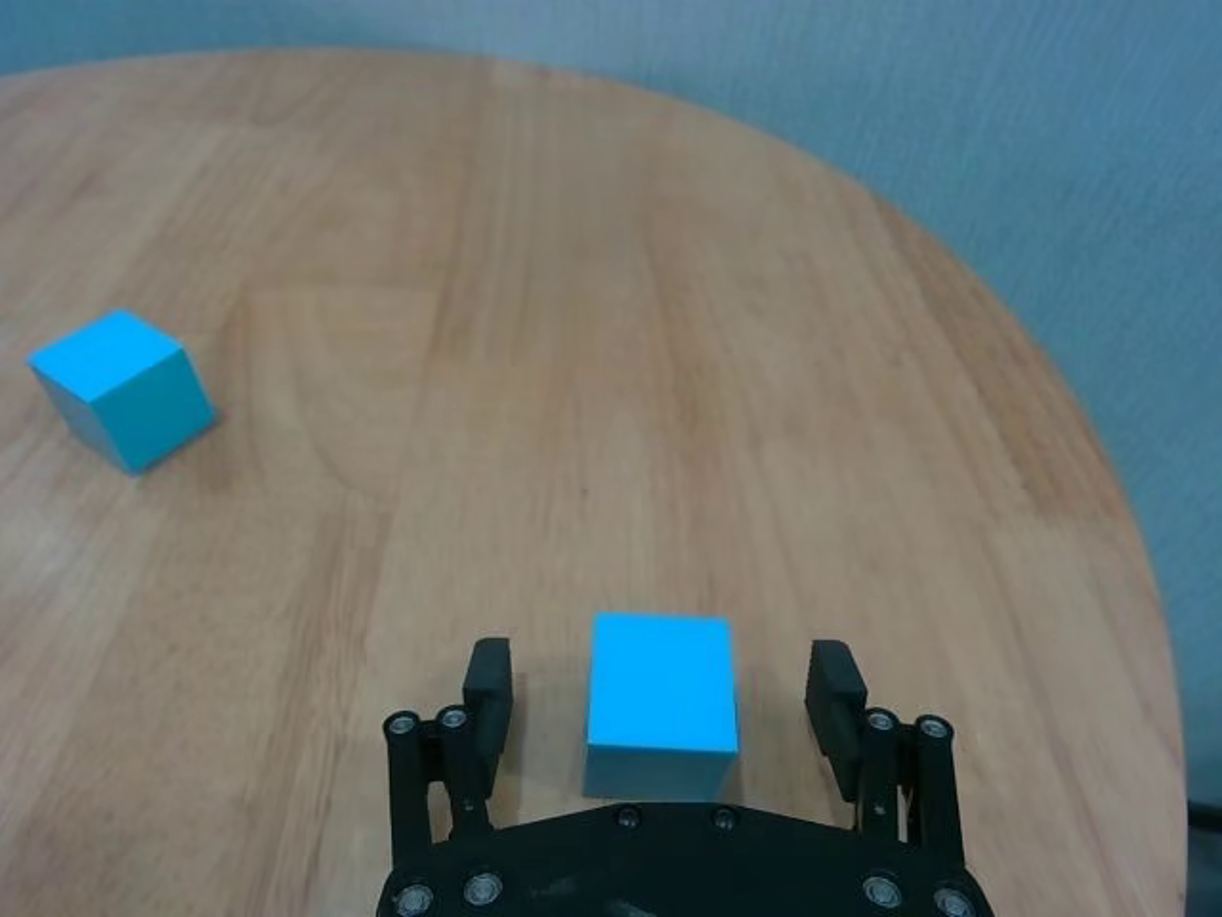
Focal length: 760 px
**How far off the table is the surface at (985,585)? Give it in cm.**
0

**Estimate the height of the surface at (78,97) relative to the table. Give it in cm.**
0

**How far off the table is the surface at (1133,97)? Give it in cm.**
3

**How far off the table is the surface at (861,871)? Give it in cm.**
7

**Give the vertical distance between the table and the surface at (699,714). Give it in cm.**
3

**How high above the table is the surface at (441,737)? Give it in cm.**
4

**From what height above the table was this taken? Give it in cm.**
18

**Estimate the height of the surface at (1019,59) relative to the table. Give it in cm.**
4

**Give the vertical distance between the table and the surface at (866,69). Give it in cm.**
2

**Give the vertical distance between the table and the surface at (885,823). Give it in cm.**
5

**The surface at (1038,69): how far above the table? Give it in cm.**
4

